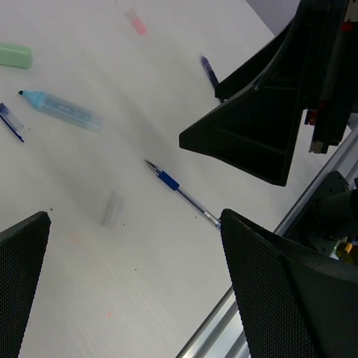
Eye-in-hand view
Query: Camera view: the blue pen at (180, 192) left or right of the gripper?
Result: Right.
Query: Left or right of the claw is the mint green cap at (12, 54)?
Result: Left.
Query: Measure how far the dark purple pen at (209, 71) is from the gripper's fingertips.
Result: 0.392 m.
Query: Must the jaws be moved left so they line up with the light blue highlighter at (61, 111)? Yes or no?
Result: Yes.
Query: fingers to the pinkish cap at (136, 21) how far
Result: 0.401 m.
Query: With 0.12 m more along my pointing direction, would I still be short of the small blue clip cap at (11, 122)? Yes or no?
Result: Yes.
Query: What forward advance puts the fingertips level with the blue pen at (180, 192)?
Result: 0.147 m.
